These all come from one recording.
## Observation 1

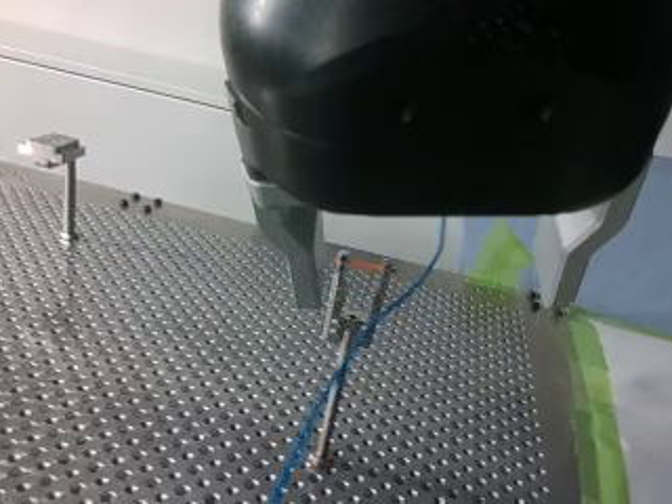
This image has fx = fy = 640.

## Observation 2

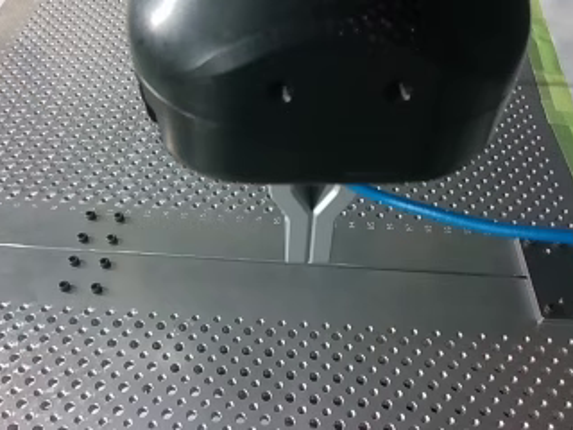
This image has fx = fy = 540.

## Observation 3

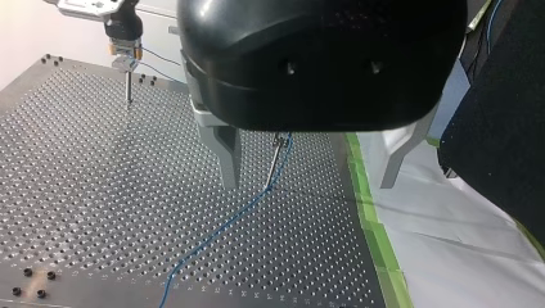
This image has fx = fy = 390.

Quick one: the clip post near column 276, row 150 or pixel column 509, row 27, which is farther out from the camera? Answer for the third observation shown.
pixel column 509, row 27
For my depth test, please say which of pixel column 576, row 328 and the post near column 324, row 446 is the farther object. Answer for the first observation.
pixel column 576, row 328
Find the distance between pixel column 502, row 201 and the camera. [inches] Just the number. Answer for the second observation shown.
24.0
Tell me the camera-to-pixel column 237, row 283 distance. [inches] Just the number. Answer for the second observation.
20.6
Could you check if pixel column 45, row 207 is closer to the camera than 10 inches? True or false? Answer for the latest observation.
false
